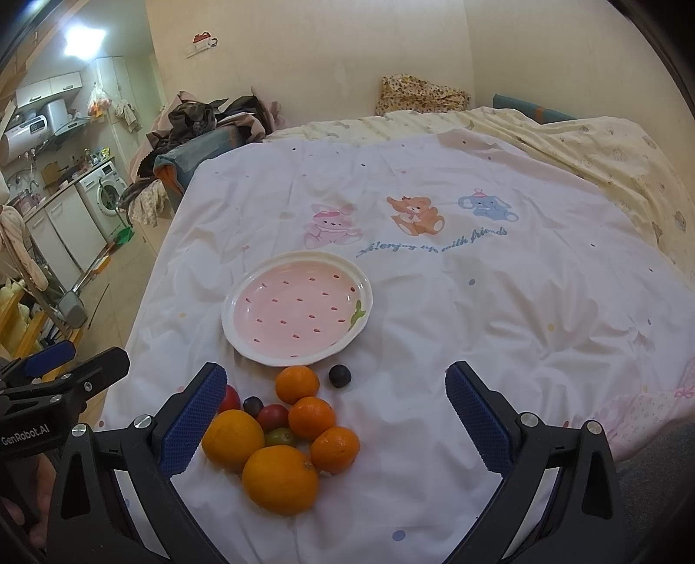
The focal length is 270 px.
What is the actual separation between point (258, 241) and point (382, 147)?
1.925 feet

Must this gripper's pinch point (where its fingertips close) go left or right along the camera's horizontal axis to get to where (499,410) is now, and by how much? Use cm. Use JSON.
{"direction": "right", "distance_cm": 5.2}

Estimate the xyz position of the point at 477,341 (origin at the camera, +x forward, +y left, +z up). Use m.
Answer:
(0.276, -0.162, -0.062)

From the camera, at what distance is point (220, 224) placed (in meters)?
0.517

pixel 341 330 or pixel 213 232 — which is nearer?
pixel 341 330

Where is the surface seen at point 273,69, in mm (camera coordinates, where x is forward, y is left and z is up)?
(1175, 377, 1315)

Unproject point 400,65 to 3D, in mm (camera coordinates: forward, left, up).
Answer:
(1202, -399, 1395)

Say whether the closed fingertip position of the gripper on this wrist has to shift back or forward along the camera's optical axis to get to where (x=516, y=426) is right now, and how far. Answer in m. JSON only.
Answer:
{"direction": "back", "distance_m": 0.070}

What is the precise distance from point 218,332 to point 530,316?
404 mm

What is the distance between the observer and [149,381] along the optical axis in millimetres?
264

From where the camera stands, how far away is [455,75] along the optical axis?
3.984ft

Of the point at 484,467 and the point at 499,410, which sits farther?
the point at 484,467

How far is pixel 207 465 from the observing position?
0.196 metres

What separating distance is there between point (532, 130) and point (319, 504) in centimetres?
118.7

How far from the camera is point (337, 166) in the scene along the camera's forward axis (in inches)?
27.32

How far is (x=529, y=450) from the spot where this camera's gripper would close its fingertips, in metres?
0.096

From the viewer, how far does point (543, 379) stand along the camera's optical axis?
0.211 metres

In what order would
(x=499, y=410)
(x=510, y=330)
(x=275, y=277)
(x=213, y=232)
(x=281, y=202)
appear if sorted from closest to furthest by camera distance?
1. (x=499, y=410)
2. (x=510, y=330)
3. (x=275, y=277)
4. (x=213, y=232)
5. (x=281, y=202)

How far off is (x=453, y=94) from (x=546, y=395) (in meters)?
1.831

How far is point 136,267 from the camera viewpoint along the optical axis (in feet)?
5.097

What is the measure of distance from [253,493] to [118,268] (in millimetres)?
2262

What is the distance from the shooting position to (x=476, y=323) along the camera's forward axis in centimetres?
29.1

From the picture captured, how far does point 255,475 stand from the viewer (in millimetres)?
162

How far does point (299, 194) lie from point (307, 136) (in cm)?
48.8

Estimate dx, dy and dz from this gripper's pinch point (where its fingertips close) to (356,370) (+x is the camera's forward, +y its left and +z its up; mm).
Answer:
(152, -21, -53)

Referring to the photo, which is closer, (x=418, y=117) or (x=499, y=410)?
(x=499, y=410)

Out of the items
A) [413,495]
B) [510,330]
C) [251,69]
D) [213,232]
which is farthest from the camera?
[251,69]
